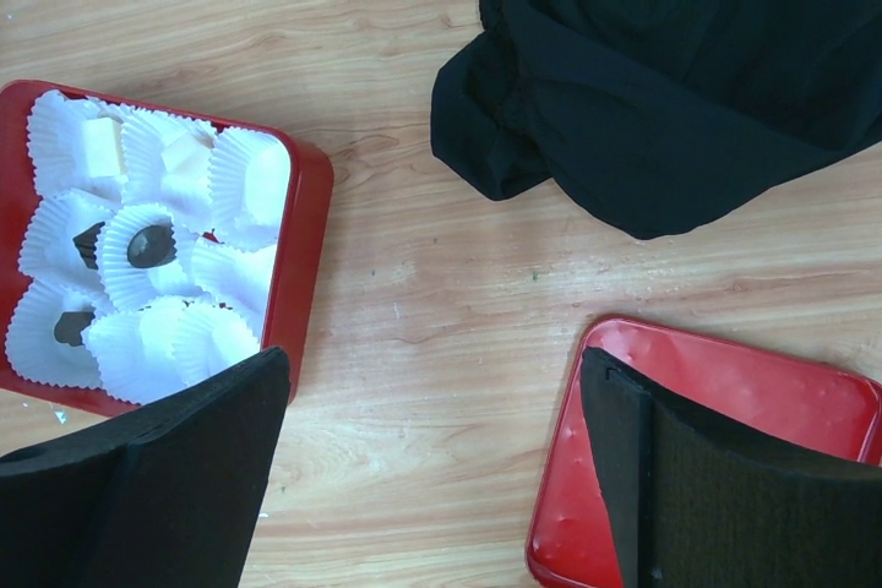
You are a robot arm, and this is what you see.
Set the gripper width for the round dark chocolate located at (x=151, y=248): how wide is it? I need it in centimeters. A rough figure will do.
About 3 centimeters.
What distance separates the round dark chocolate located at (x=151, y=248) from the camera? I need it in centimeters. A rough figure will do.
About 33 centimeters.
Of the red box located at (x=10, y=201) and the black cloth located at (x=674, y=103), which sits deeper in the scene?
The red box.
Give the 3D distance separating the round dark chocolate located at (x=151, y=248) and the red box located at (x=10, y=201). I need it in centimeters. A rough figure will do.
About 8 centimeters.
